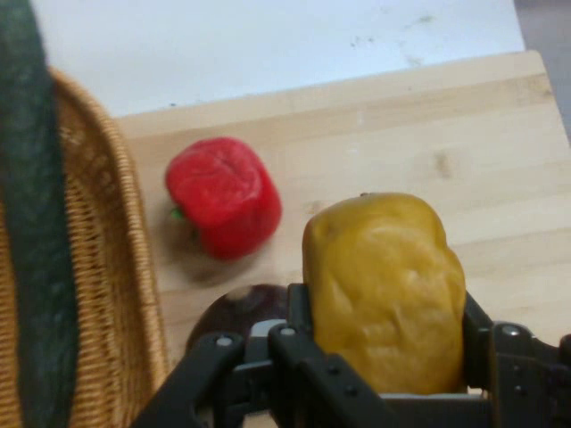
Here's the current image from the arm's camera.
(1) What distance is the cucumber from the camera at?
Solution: About 31.5 cm.
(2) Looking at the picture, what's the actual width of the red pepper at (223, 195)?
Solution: About 5.6 cm.
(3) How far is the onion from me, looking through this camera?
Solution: About 31.1 cm.
